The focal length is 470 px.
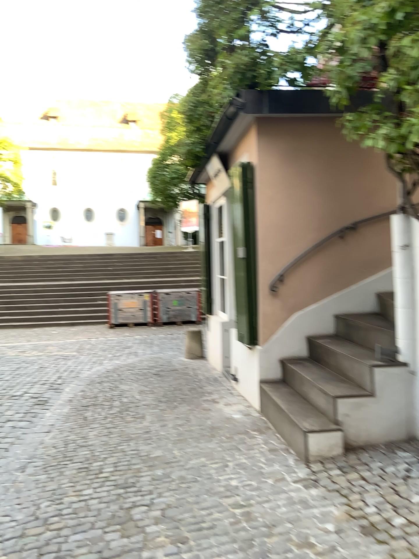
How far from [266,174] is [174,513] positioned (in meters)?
2.85

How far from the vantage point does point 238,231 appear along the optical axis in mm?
4379

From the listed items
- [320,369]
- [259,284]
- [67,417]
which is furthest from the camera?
[67,417]

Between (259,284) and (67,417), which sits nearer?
(259,284)

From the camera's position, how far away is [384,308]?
13.9 feet

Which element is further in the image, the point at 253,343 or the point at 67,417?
the point at 67,417

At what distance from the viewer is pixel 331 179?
4277 millimetres

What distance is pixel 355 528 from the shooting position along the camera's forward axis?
217cm

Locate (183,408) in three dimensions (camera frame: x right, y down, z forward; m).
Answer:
(-0.24, 1.30, 4.48)

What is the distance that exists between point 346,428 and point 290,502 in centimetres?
78

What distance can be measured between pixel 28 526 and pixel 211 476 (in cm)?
108

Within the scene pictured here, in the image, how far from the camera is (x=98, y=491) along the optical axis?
2881mm

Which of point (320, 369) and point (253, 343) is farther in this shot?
point (253, 343)

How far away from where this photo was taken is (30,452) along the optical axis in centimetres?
369

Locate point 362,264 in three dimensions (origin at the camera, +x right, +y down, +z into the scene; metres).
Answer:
(1.43, -0.09, 4.34)

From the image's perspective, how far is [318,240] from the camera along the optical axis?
427 centimetres

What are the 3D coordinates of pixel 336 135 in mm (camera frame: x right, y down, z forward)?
(1172, -1268, 4281)

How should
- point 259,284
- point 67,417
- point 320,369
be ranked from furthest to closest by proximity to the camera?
point 67,417, point 259,284, point 320,369

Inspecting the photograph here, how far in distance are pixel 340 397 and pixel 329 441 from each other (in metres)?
0.31

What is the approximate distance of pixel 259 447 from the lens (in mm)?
3342

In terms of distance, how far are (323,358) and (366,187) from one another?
165 centimetres

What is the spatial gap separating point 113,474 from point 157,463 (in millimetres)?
303

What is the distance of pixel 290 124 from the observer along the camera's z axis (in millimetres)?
4195
